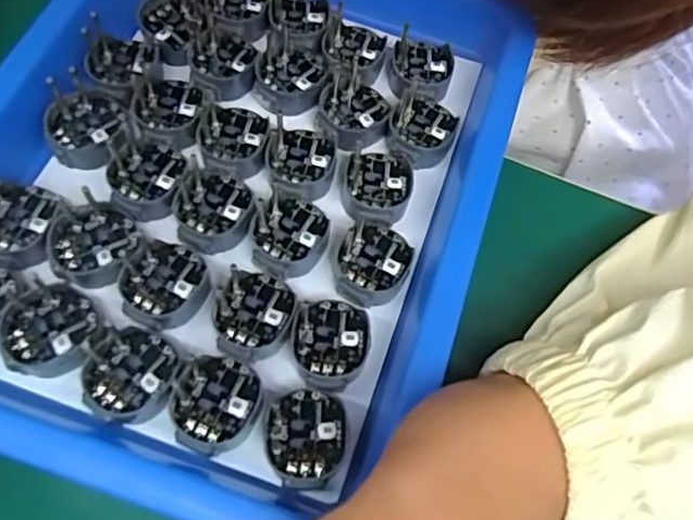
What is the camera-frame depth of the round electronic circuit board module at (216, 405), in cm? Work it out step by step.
Opposite edges: (211, 355), (211, 456)
Physical size across the view: about 3.1 cm
Size in pixels = 456 - 355 = 101 px
Focal length: about 640 px
Distance = focal length * physical size / size in pixels = 640 * 3.1 / 101 = 19.6 cm
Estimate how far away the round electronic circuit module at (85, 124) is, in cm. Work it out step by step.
Opposite edges: (43, 129), (126, 129)
Physical size across the view: about 3.0 cm
Size in pixels = 126 - 43 = 83 px
Distance = focal length * physical size / size in pixels = 640 * 3.0 / 83 = 23.1 cm
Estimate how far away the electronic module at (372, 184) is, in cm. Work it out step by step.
Opposite edges: (377, 151), (377, 225)
Physical size across the view: about 2.7 cm
Size in pixels = 225 - 151 = 74 px
Distance = focal length * physical size / size in pixels = 640 * 2.7 / 74 = 23.4 cm
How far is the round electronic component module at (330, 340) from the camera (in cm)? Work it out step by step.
Opposite edges: (329, 299), (329, 391)
Physical size across the view: about 3.0 cm
Size in pixels = 391 - 299 = 92 px
Distance = focal length * physical size / size in pixels = 640 * 3.0 / 92 = 20.9 cm
